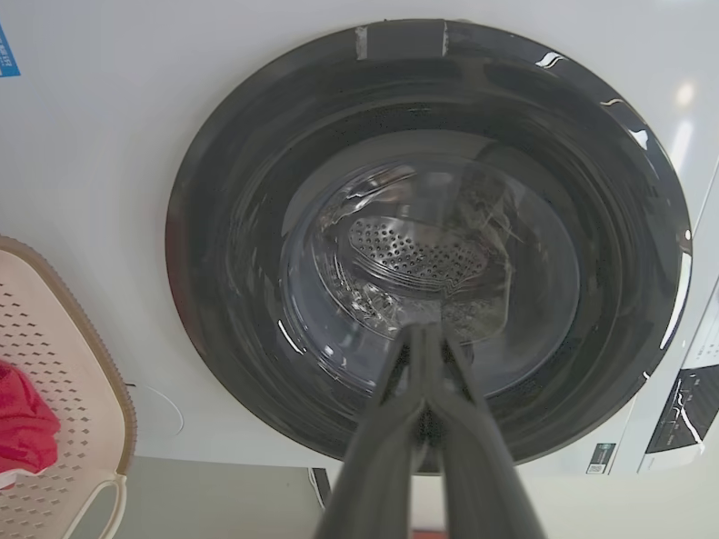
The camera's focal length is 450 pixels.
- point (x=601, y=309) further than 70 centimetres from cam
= No.
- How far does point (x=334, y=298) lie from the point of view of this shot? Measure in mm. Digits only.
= 501
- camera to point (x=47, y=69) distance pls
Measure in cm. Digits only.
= 40.5
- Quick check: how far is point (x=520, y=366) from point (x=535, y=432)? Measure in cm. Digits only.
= 7.1
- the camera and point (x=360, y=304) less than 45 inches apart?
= Yes.
